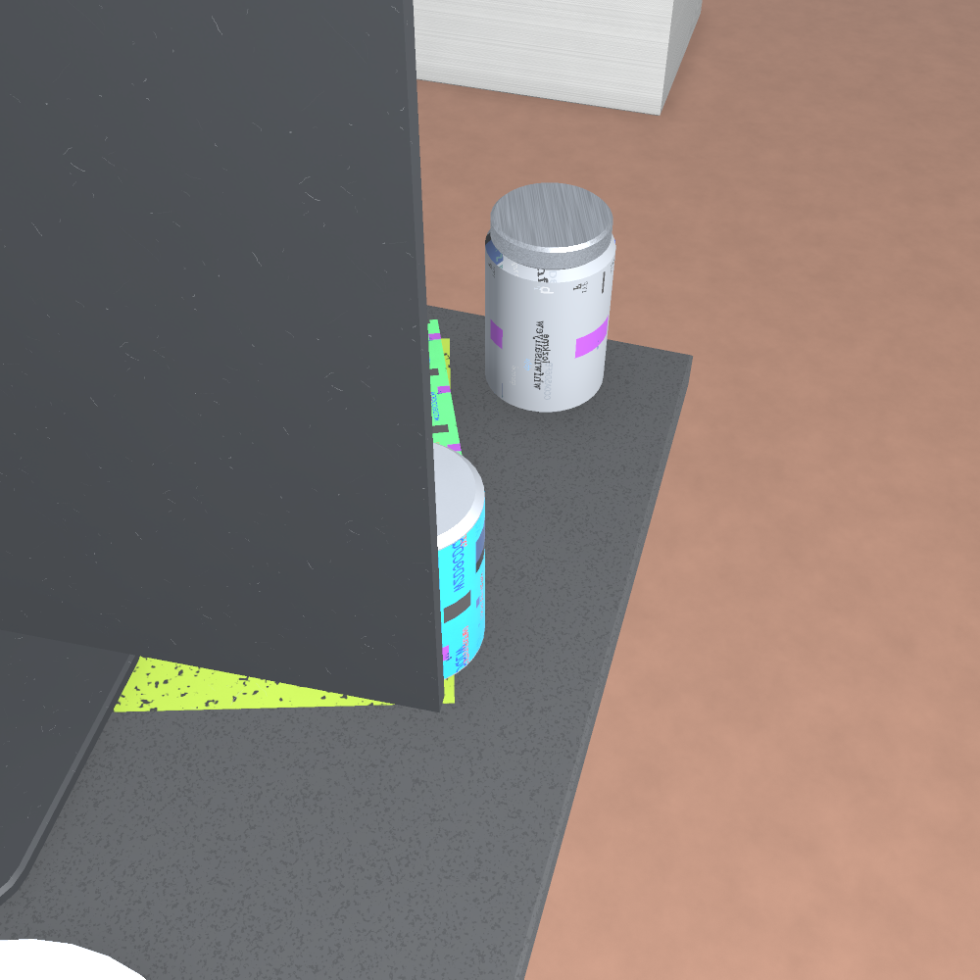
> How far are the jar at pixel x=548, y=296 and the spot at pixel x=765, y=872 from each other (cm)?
81.1
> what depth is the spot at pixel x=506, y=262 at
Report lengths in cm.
66.0
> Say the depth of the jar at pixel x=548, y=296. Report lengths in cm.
65.9
